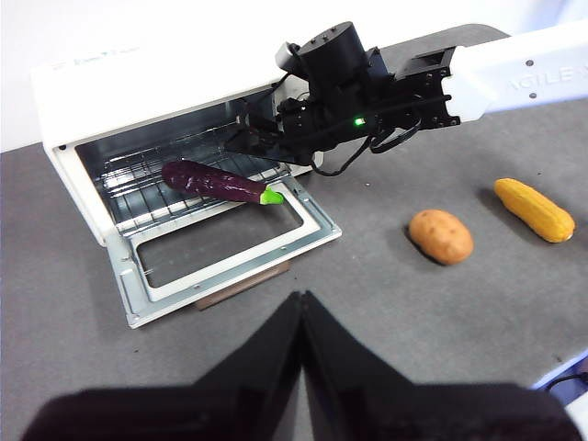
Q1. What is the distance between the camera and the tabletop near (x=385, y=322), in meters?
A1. 0.527m.

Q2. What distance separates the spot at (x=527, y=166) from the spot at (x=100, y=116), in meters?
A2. 0.669m.

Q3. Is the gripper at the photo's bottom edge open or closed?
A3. Looks closed

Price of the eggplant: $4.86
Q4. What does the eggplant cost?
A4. $4.86

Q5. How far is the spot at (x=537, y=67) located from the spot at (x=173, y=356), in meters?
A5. 0.485m.

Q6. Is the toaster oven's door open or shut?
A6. Open

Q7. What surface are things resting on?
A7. A dark grey tabletop

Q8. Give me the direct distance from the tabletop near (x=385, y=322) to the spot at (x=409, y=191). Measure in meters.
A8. 0.251m.

